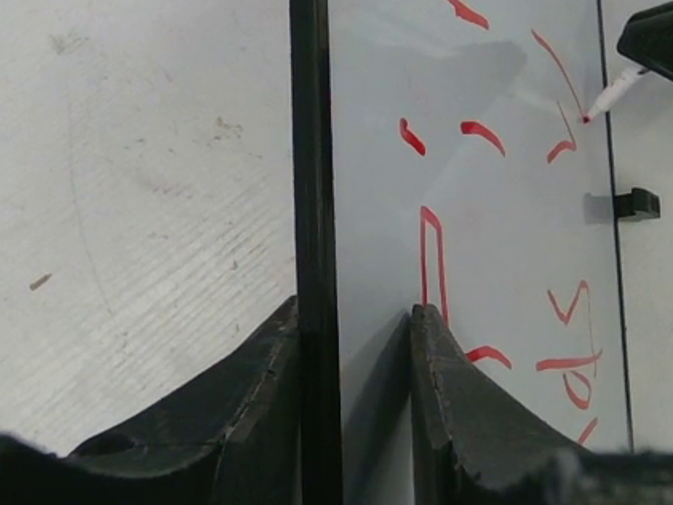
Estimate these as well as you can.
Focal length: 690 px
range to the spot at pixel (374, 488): 13 cm
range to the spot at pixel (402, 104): 16 cm
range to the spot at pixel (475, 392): 9 cm
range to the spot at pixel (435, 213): 17 cm
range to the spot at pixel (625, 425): 36 cm
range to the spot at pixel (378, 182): 15 cm
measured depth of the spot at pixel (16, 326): 36 cm
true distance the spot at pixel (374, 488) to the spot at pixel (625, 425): 28 cm
